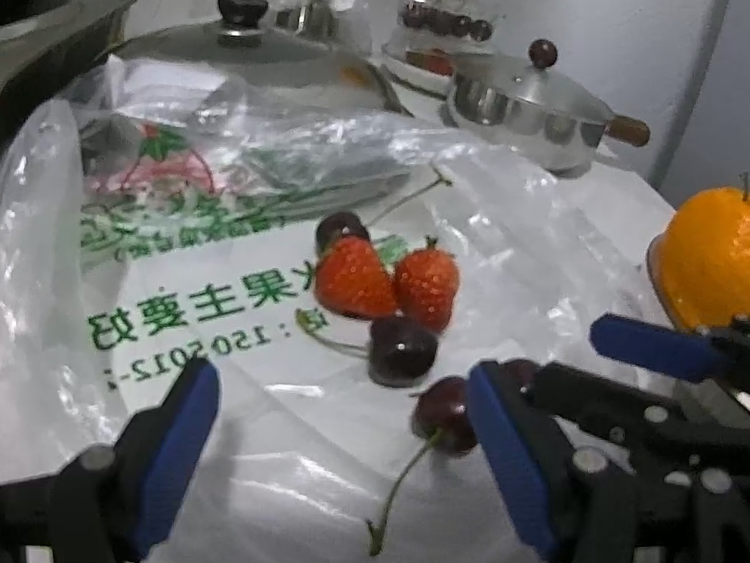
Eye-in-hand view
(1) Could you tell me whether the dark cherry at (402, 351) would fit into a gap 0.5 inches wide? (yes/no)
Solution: no
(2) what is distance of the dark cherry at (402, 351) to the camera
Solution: Approximately 173 millimeters.
